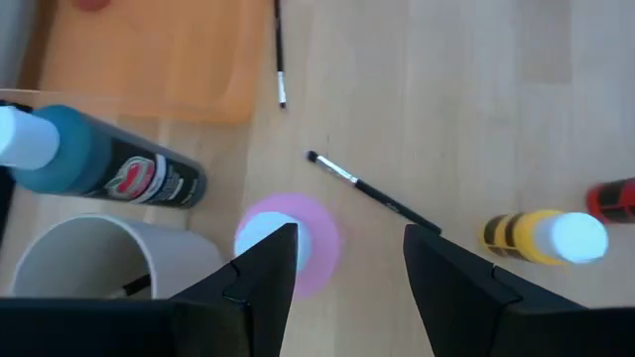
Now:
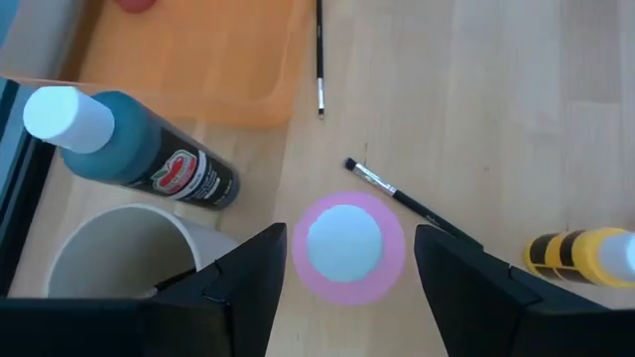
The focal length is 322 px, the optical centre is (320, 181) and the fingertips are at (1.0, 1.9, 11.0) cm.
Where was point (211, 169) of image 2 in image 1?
[172, 170]
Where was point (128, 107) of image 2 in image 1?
[73, 121]
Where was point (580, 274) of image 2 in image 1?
[520, 253]
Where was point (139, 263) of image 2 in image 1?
[103, 267]
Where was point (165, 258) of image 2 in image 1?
[124, 262]
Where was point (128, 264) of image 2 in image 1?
[91, 269]
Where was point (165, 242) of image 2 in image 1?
[121, 248]
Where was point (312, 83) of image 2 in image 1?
[272, 76]
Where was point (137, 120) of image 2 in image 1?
[83, 133]
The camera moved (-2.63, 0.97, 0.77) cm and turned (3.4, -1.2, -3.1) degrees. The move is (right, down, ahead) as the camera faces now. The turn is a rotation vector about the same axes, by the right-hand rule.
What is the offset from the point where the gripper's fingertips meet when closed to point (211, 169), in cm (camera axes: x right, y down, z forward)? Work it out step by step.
Same point in image 1: (172, 170)
Lens distortion: small
Without the rotation = (172, 170) rotated by (-3.4, 1.2, 3.1) degrees = (181, 181)
Disparity in x = 181 - 211 = -30 px
Pixels from centre = 181 - 320 = -139 px
Depth = (focal length × move right - pixels from centre × move ahead) / disparity = (322 × (-2.63) - (-139) × 0.77) / (-30) = (-846.86 - (-107.03)) / (-30) = -739.83 / (-30) = 24.7 cm
Right of the camera = (x - centre x) × depth / focal length = (211 - 320) × 24.7 / 322 = -8.4 cm
Down from the camera = (y - centre y) × depth / focal length = (169 - 181) × 24.7 / 322 = -0.9 cm
Offset = (right, down, depth) - fingertips = (-8.4, -0.9, 24.7) - (1.0, 1.9, 11.0) = (-9.4, -2.8, 13.7) cm
Between the fingers? no
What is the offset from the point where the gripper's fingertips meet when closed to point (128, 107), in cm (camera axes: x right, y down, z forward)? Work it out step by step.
Same point in image 1: (73, 121)
Lens distortion: small
Without the rotation = (73, 121) rotated by (-3.4, 1.2, 3.1) degrees = (89, 129)
Disparity in x = 89 - 128 = -39 px
Pixels from centre = 89 - 320 = -231 px
Depth = (focal length × move right - pixels from centre × move ahead) / disparity = (322 × (-2.63) - (-231) × 0.77) / (-39) = (-846.86 - (-177.87)) / (-39) = -668.99 / (-39) = 17.2 cm
Right of the camera ≈ -10.4 cm
Down from the camera ≈ -4.0 cm
Offset = (right, down, depth) - fingertips = (-10.4, -4.0, 17.2) - (1.0, 1.9, 11.0) = (-11.4, -5.9, 6.2) cm
Between the fingers? no
